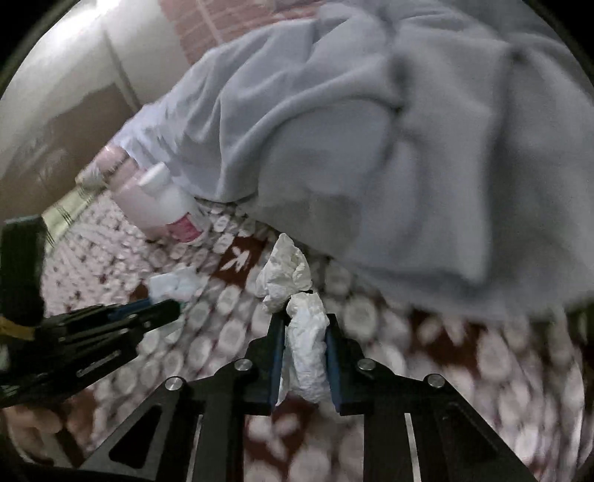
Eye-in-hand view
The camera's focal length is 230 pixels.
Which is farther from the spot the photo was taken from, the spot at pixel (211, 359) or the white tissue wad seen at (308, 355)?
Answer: the spot at pixel (211, 359)
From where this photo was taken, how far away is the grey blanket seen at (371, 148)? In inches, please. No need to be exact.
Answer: 4 in
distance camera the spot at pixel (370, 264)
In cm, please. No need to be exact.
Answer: 14 cm
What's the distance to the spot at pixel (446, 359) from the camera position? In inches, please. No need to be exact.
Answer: 4 in
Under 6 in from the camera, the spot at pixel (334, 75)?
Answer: yes
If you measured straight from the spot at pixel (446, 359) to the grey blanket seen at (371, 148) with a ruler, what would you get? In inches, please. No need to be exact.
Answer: 5 in
